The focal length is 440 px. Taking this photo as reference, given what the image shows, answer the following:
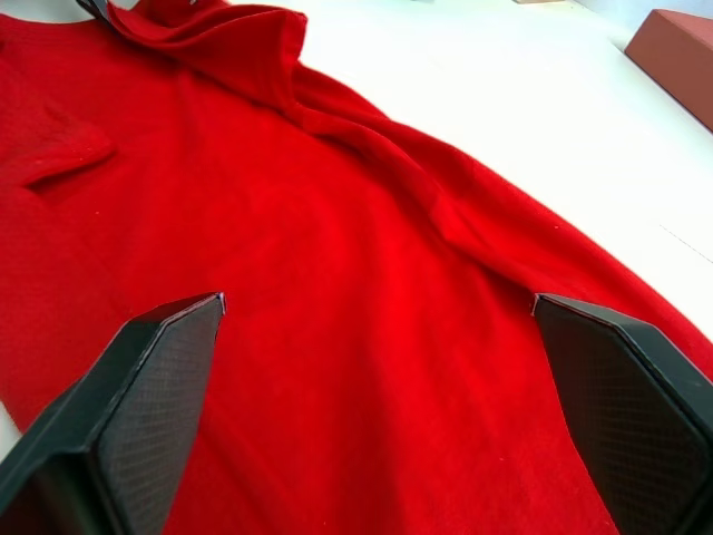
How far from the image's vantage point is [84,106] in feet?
0.748

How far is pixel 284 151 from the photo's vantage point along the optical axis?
0.808 ft

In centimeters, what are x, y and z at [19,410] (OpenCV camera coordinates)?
(-10.1, 4.3, 12.9)

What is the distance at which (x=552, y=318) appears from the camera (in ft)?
0.308

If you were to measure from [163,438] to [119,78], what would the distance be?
25.1 cm

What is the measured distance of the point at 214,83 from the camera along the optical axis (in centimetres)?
27.0

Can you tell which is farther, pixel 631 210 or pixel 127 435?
pixel 631 210

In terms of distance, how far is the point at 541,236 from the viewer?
238 mm

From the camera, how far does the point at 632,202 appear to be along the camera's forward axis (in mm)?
316

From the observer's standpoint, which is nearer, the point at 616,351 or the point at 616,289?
the point at 616,351

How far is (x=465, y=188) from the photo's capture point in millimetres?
250

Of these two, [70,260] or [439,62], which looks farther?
[439,62]

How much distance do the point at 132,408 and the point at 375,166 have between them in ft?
0.700

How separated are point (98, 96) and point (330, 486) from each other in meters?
0.231

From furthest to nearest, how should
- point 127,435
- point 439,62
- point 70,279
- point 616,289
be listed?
point 439,62 → point 616,289 → point 70,279 → point 127,435

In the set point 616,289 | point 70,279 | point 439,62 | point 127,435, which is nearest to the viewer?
point 127,435

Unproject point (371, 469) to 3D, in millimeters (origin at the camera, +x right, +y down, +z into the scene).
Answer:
(4, 68, 144)

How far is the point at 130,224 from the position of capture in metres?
0.185

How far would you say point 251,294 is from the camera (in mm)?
179

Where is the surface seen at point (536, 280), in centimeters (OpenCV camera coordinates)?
(8.7, 0.8, 21.5)

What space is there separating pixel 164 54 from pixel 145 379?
268 mm

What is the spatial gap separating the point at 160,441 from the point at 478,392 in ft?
0.435
